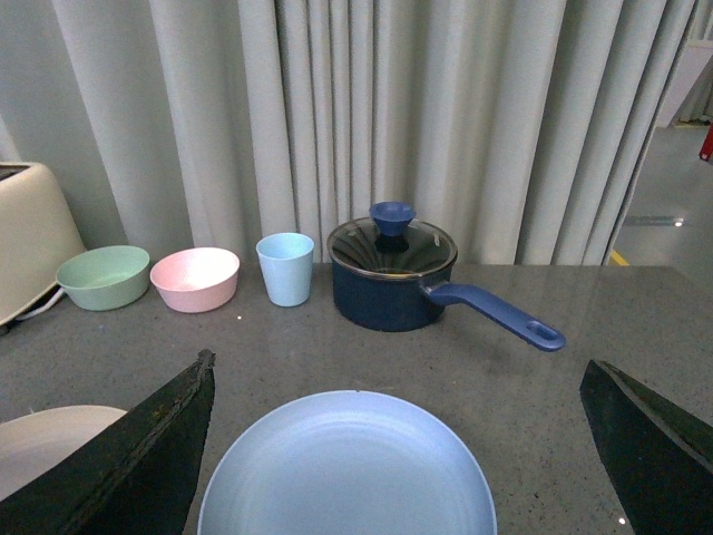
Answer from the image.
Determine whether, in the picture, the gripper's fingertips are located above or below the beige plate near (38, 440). In the picture, the gripper's fingertips are above the beige plate near (38, 440).
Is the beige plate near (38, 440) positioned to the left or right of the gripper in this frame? The answer is left.
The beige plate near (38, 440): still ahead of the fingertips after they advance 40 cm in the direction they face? No.
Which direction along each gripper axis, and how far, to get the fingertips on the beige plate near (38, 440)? Go 29.6 cm to the left, 26.0 cm down and 19.1 cm forward.
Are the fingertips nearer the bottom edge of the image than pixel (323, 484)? No.
